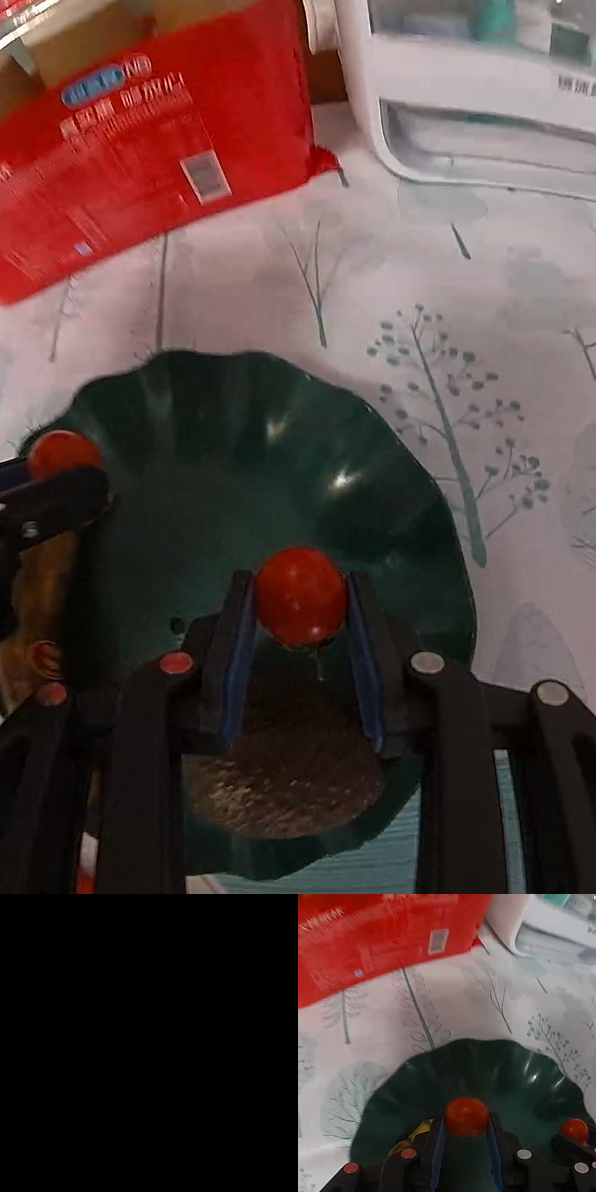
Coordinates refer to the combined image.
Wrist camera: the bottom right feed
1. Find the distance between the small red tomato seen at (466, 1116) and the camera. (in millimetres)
~110 mm.
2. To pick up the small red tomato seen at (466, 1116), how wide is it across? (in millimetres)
~26 mm.
